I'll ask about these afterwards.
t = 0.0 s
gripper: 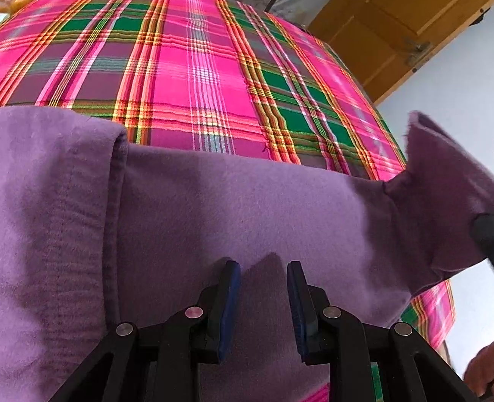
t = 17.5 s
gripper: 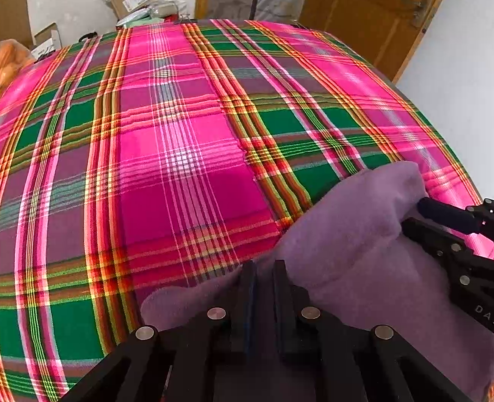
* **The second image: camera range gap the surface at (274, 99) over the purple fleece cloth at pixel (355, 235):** 85 millimetres.
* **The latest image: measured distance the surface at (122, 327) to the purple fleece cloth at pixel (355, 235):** 156 millimetres.
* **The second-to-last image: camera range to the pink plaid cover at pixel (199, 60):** 220 millimetres.
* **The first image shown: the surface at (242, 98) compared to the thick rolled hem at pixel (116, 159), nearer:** The thick rolled hem at pixel (116, 159).
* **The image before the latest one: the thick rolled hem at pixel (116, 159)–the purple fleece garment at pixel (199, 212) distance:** 54 millimetres.
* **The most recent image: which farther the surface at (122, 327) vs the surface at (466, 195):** The surface at (466, 195).
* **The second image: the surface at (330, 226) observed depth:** 143 millimetres.
